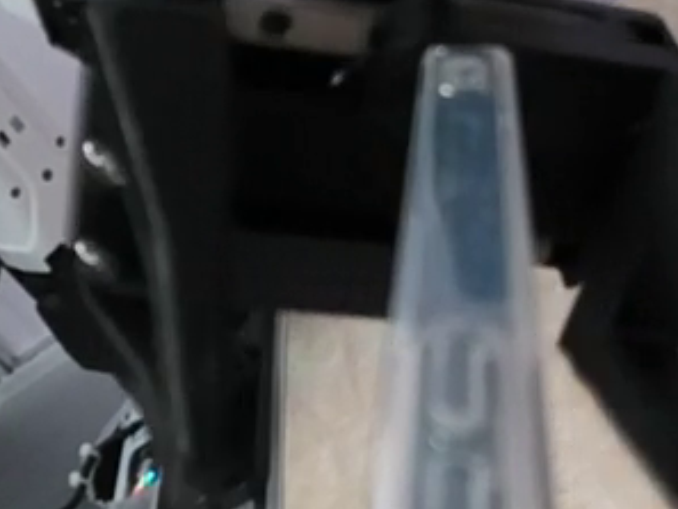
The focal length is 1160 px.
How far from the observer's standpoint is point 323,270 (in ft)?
0.736

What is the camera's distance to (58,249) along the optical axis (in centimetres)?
57.3

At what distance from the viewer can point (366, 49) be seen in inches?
8.16

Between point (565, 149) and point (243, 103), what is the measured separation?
0.060 meters

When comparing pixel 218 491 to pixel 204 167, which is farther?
pixel 218 491

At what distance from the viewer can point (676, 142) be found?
0.648 feet

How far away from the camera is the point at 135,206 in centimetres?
16.9

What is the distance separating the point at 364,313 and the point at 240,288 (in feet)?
0.087

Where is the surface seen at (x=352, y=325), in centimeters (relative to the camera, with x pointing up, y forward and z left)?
(-4.0, 65.2, -0.8)

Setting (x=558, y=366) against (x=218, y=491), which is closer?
(x=558, y=366)

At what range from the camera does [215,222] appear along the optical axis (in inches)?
6.53

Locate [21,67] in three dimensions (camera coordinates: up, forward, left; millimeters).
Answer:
(130, 798, 221)

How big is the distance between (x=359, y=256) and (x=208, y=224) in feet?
0.208

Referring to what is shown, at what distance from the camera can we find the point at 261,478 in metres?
0.598

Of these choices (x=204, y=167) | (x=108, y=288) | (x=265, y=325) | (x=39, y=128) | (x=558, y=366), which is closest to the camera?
(x=204, y=167)

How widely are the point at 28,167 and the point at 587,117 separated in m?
0.403

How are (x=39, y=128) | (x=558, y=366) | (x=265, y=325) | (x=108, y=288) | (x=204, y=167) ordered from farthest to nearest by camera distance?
(x=265, y=325), (x=39, y=128), (x=558, y=366), (x=108, y=288), (x=204, y=167)

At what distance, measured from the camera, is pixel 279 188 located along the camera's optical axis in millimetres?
220

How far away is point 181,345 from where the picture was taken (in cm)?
15.6

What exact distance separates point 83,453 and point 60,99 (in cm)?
25.0

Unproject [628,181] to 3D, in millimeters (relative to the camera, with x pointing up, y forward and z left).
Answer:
(14, 217, -55)

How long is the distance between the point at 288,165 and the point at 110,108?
0.051m

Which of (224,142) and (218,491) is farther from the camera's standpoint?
(218,491)
